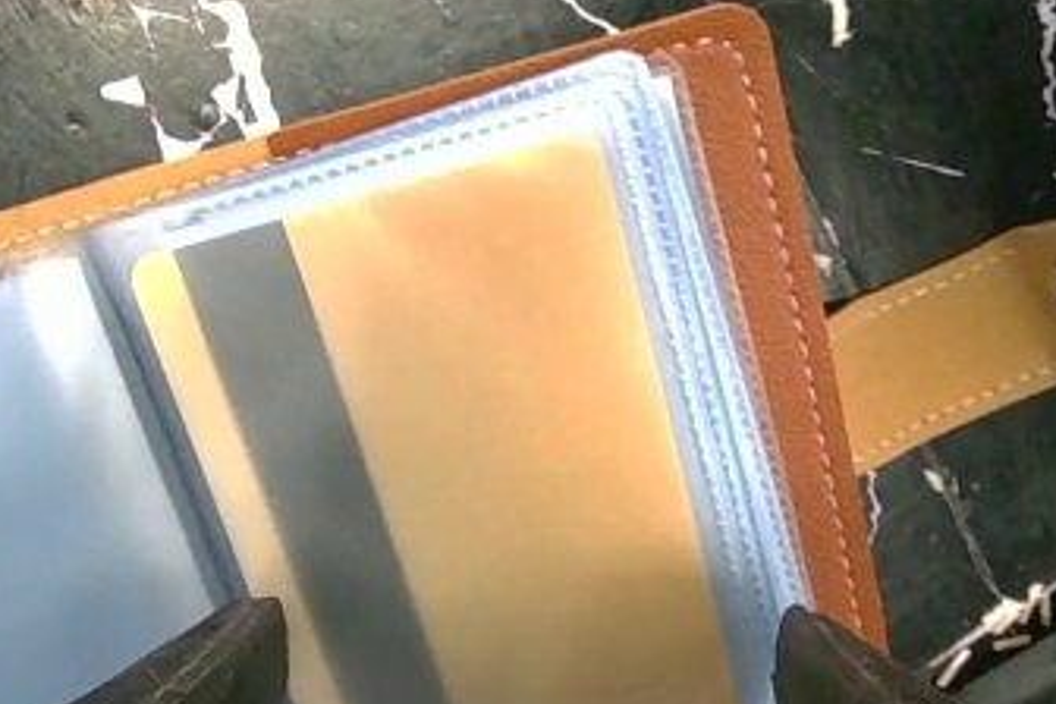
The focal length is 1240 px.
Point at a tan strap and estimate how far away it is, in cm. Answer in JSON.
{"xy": [966, 337], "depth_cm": 16.6}
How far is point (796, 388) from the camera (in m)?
0.151
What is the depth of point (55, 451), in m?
0.138
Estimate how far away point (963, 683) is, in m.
0.194
